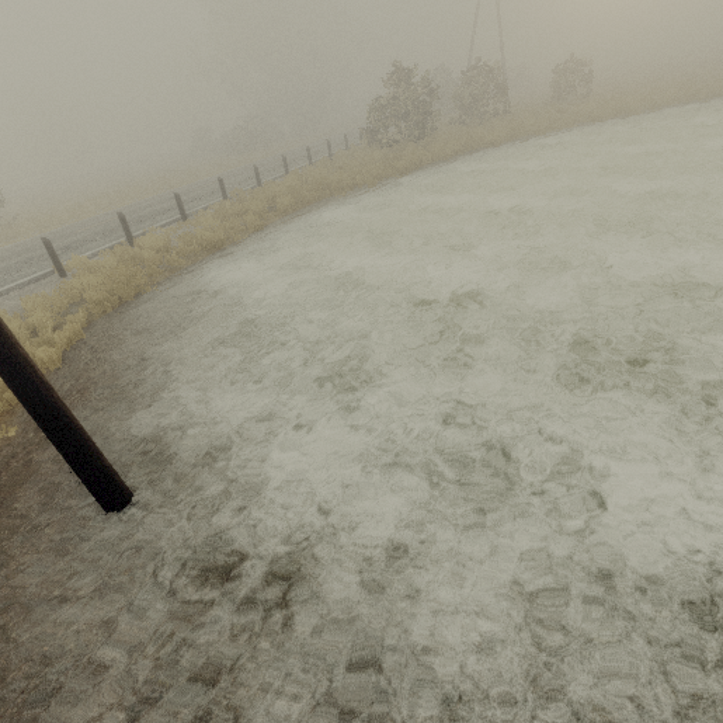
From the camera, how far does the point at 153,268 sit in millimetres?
10657

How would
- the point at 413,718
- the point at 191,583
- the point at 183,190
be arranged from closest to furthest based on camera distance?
the point at 413,718 → the point at 191,583 → the point at 183,190

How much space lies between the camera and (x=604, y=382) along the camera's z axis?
508 centimetres

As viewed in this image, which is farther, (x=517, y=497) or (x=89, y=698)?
(x=517, y=497)

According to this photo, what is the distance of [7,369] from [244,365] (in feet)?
10.2

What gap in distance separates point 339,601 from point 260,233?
11.9 m

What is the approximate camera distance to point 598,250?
846cm

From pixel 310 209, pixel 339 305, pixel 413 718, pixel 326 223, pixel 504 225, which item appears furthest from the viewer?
pixel 310 209

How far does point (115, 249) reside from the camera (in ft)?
36.4

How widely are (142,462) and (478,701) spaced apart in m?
3.81

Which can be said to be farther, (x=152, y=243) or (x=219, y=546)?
(x=152, y=243)

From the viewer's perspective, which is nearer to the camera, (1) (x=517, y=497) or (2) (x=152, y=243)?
(1) (x=517, y=497)

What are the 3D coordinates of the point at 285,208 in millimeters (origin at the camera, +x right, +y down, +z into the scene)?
(-2614, -5182, 15120)

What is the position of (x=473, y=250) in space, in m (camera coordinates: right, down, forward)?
(2.25, -2.26, 9.40)

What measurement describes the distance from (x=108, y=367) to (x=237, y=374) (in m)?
2.37

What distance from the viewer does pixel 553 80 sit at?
2707 cm

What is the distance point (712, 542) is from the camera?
10.9ft

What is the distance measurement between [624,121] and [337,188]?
13858 mm

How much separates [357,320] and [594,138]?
1710 cm

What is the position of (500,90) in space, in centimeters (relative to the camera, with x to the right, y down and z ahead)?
(750, -1484, 2547)

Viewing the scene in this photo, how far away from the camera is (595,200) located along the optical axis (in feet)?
37.1

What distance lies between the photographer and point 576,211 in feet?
35.3

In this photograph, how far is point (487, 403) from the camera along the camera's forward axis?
4979mm
